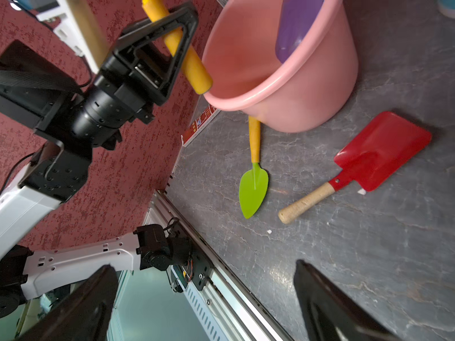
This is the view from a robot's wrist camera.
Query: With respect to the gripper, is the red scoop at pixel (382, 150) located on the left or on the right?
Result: right
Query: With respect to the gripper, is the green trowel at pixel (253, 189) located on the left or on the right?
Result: right
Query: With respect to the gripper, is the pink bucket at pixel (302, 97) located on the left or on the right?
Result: right
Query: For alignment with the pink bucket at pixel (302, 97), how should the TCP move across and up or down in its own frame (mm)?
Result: right by 133 / up by 51
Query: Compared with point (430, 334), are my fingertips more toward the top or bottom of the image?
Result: top
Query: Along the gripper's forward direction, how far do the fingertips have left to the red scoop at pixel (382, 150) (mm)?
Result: 185
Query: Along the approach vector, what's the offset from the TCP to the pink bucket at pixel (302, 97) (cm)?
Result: 20.9
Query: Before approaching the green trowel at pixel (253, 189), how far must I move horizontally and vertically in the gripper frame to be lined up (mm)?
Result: right by 107 / down by 136
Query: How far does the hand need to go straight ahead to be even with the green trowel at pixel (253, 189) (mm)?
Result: 288
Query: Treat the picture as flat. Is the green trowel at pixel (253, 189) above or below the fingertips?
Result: above
